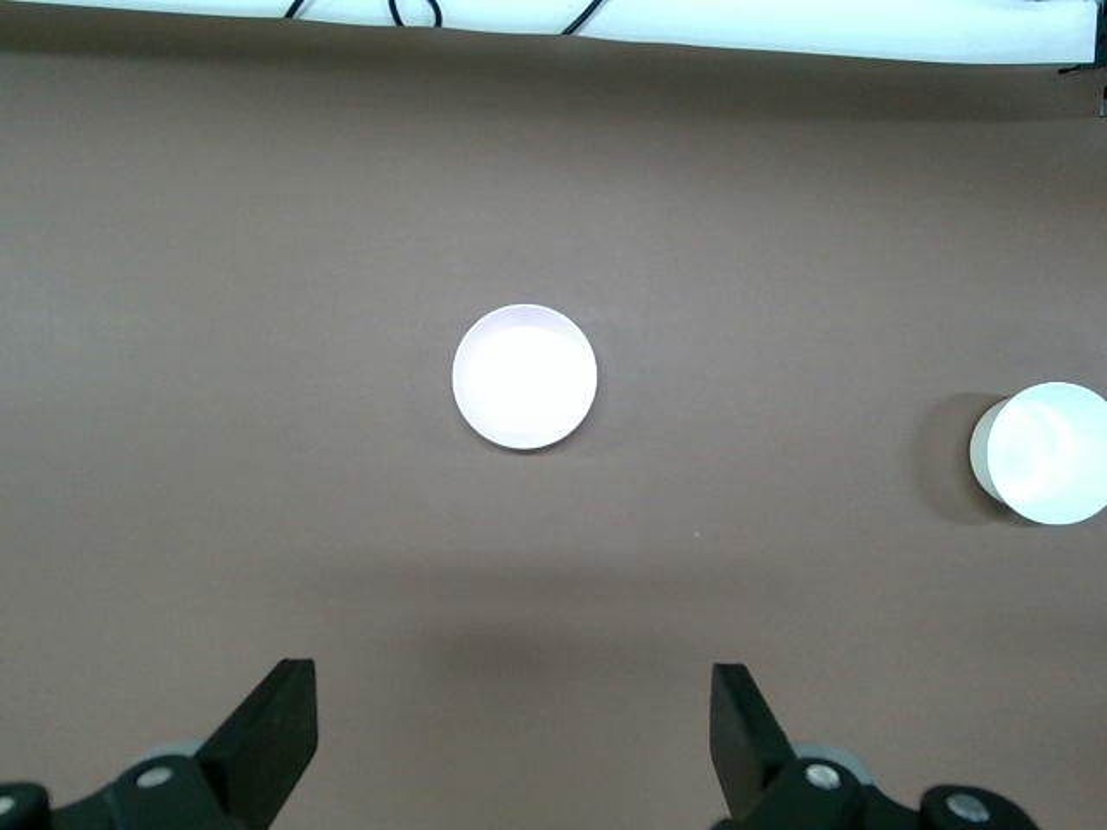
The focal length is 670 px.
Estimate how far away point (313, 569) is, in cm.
59.2
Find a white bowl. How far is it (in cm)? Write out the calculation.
Position in the image: (1043, 455)
Opposite edges: (1037, 384), (1037, 523)
Size in pixels = 523 - 384 = 139 px
Physical size ≈ 11.9 cm
Distance = focal length · physical size / size in pixels = 670 · 11.9 / 139 = 57.4 cm
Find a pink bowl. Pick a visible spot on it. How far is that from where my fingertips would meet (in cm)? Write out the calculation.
Where the fingertips would meet: pixel (516, 675), depth ≈ 16.4 cm
Pink bowl: pixel (524, 377), depth ≈ 58.5 cm
Ahead = object depth - fingertip depth = 58.5 - 16.4 = 42.1 cm
Right of the fingertips ≈ -1.9 cm
Down from the fingertips ≈ -10.1 cm
Straight-line distance = √(ahead² + right² + down²) = √(42.1² + (-1.9)² + (-10.1)²) = 43.3 cm
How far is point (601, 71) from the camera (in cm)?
58.7
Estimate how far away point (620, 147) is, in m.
0.589
